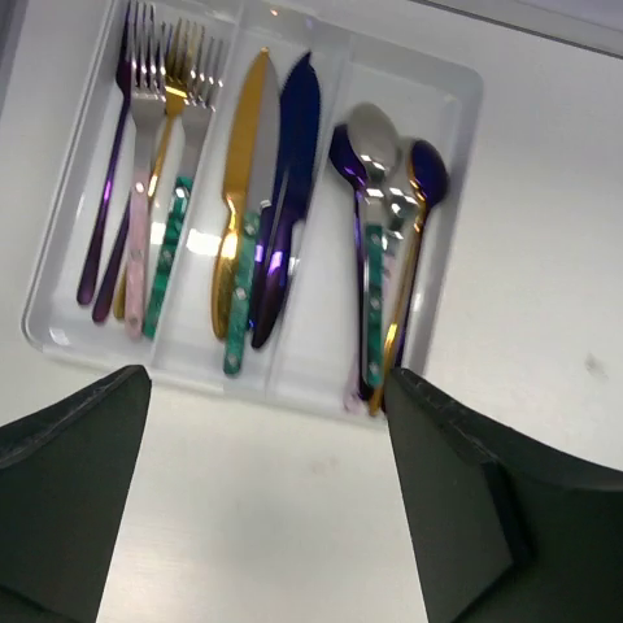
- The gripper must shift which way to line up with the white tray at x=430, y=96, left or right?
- right
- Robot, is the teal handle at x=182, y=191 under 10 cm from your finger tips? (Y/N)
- N
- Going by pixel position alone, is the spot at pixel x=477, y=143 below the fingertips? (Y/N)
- N
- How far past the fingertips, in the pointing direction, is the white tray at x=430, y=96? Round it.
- 30 cm
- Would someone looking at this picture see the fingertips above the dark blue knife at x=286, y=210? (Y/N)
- N
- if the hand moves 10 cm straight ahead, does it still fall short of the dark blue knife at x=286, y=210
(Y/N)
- Y
